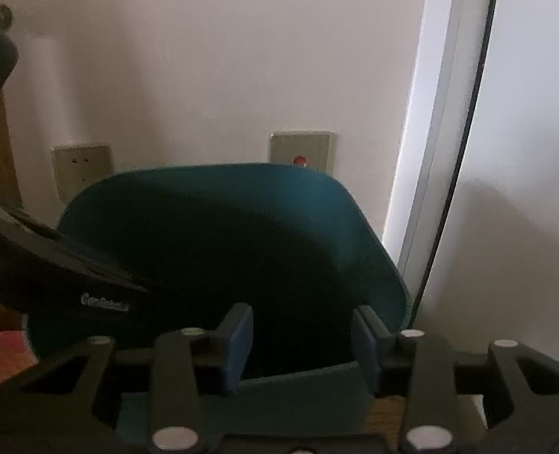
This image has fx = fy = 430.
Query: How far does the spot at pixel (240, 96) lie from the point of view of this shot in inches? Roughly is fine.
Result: 20
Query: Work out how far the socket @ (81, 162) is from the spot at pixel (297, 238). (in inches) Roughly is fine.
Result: 12
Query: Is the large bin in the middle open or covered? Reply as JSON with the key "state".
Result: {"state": "open"}
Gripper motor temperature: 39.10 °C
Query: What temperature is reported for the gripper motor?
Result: The gripper motor temperature is 39.10 °C.
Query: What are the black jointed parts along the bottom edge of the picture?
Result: They are parts of the robot's gripper.
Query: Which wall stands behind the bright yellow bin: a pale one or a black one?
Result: Pale, but the bin is dark green.
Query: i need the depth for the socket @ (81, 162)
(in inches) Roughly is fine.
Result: 20
